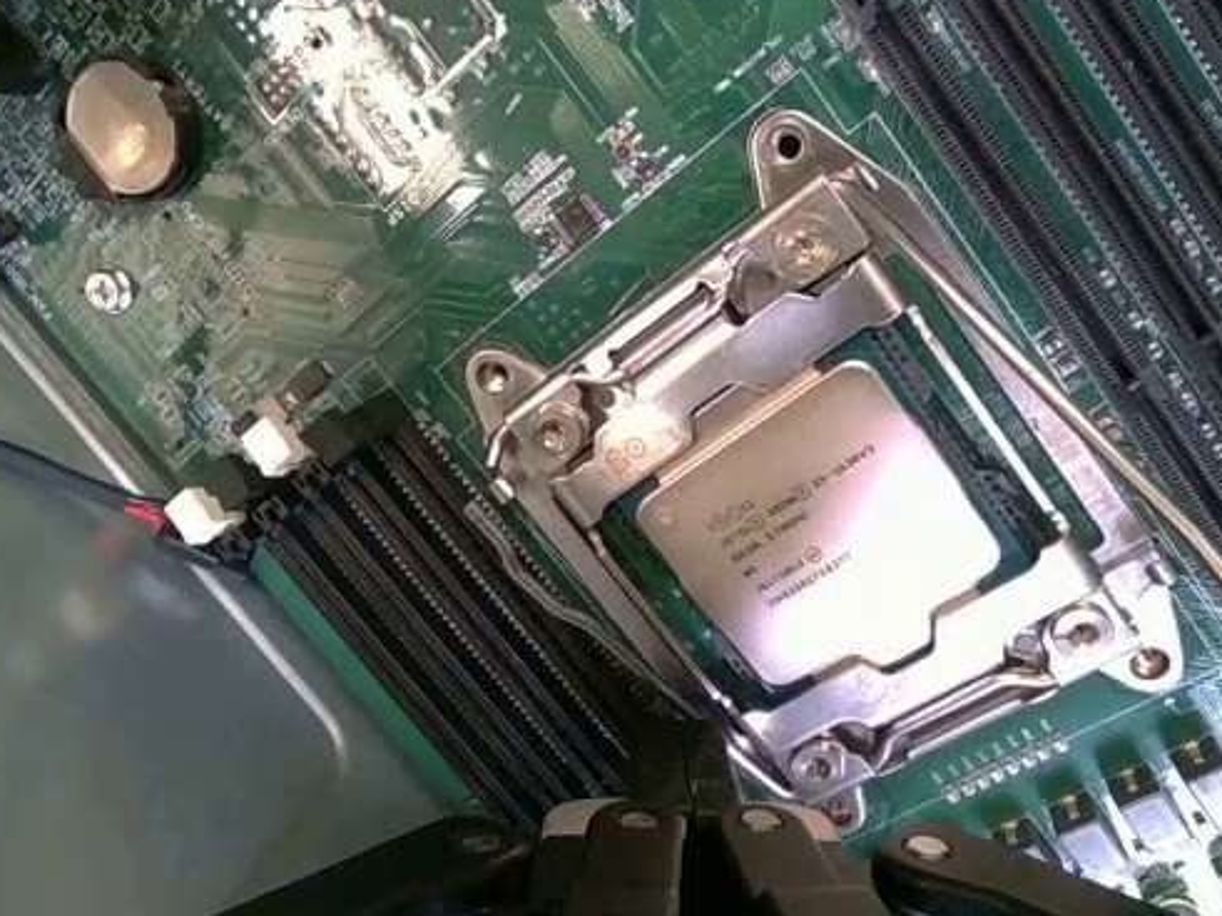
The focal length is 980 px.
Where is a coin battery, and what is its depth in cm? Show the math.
Pixel: (125, 128)
Opposite edges: (120, 60), (120, 192)
Span in the image = 192 - 60 = 132 px
Actual span ≈ 2.0 cm
Depth = focal length * actual span / span in the image = 980 * 2.0 / 132 = 14.8 cm
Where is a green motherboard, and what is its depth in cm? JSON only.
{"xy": [307, 257], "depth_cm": 15.8}
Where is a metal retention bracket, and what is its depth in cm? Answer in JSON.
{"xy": [802, 257], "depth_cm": 13.4}
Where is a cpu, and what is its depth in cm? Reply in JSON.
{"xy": [827, 526], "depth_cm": 14.5}
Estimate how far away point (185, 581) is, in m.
0.173
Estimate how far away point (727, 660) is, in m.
0.160
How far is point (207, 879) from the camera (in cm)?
14.5
